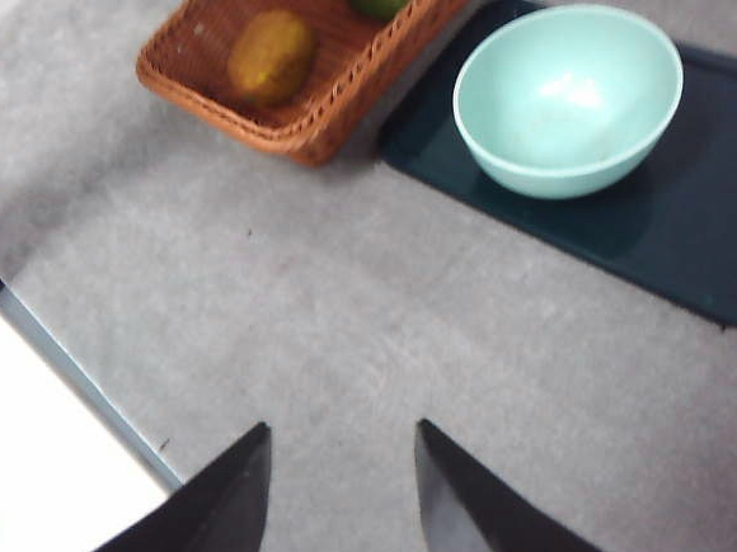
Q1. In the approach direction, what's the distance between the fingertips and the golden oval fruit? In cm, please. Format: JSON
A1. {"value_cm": 34.2}

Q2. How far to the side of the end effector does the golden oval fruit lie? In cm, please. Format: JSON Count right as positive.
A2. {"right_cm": -5.0}

